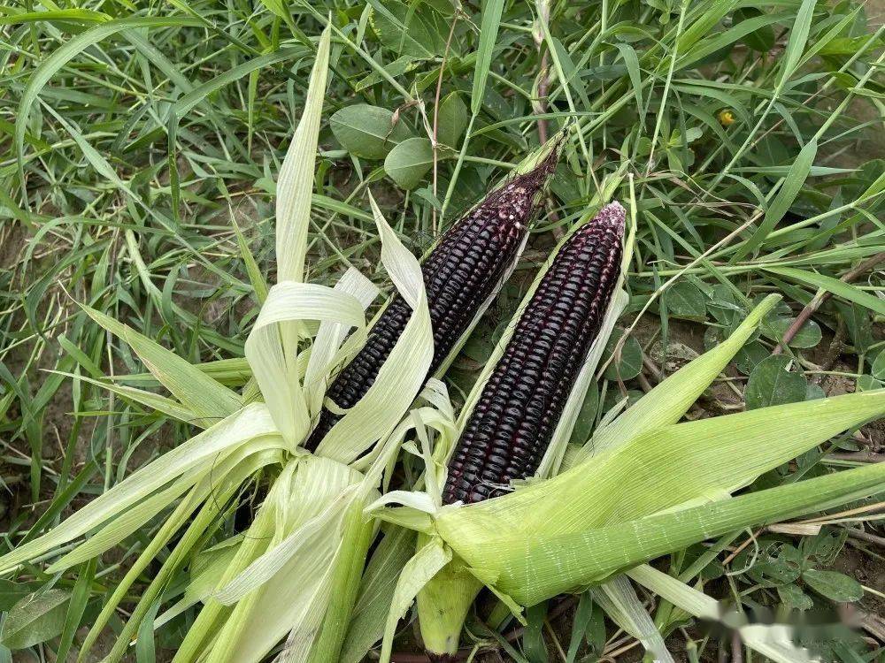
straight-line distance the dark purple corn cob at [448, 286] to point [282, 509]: 11.9 cm
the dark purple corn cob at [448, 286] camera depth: 38.2 cm
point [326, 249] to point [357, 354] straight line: 8.5 cm
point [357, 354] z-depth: 38.9 cm
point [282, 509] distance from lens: 35.4 cm
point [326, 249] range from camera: 45.1 cm
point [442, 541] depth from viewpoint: 34.5 cm
